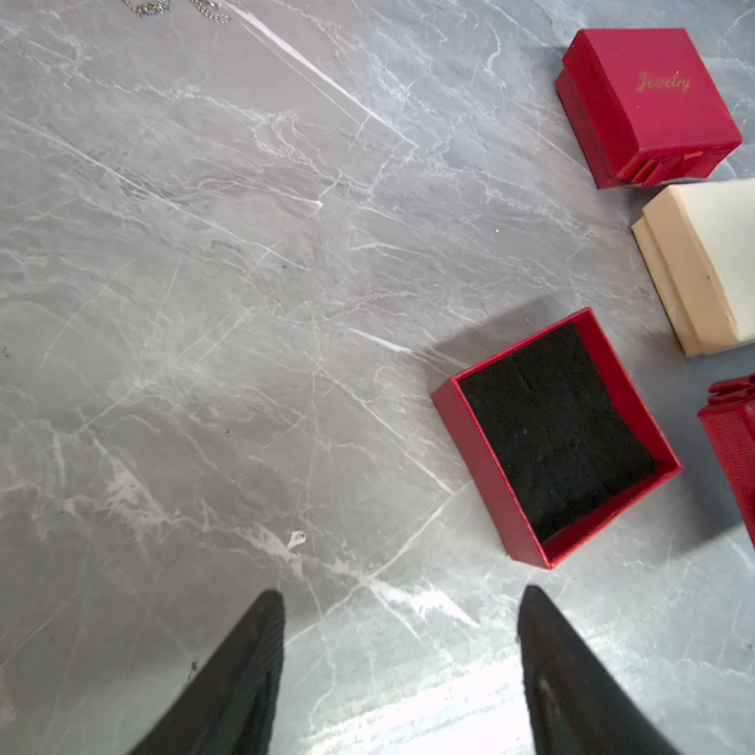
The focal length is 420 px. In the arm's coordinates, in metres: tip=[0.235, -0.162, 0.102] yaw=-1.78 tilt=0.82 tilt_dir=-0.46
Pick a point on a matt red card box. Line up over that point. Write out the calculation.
Matt red card box: pixel (491, 477)
Going straight down, the gripper lands at: (351, 568)
Error right in the image ≈ 0.056 m
Error up in the image ≈ 0.034 m
Image right, in the arm's axes = (cos(yaw), sin(yaw)) = (cos(-1.78), sin(-1.78)) = (-0.208, -0.978)
Image up, in the arm's axes = (-sin(yaw), cos(yaw)) = (0.978, -0.208)
Move = error right * image right + error up * image up = 0.056 * (-0.208, -0.978) + 0.034 * (0.978, -0.208) = (0.022, -0.062) m
New position = tip + move = (0.235, -0.162) + (0.022, -0.062) = (0.257, -0.224) m
Length of the move = sqrt(0.022^2 + (-0.062)^2) = 0.066 m
Lined up already (within 0.02 m)? 0.066 >= 0.02, so no
